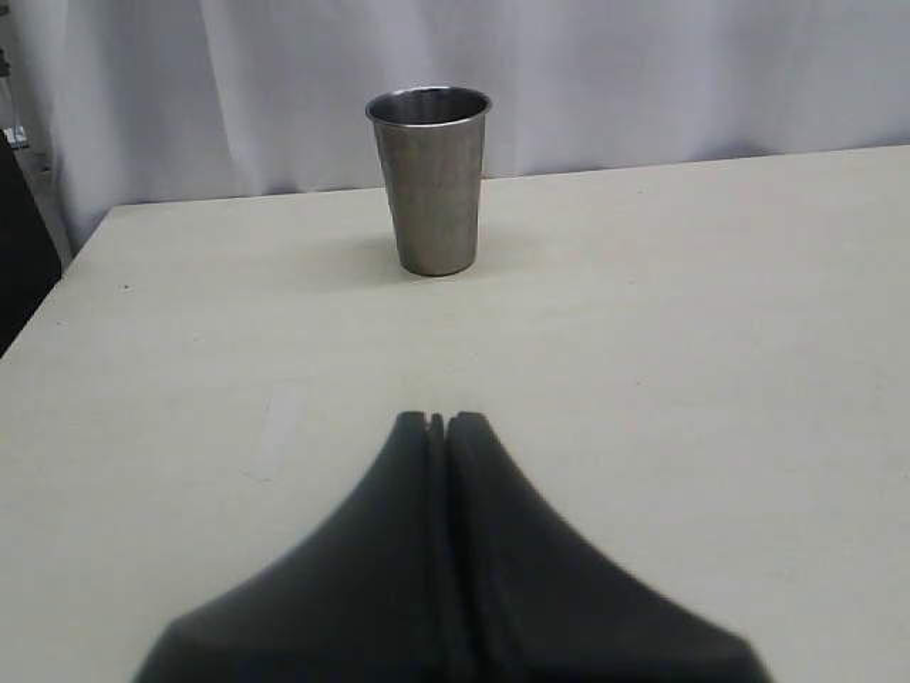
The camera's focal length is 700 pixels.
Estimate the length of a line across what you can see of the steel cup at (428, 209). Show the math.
Actual size ≈ 14.3 cm
Edge pixels: (428, 87), (428, 276)
Size in the image = 276 − 87 = 189 px
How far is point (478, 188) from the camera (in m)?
0.516
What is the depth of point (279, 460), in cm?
36.9
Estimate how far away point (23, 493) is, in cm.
36.0
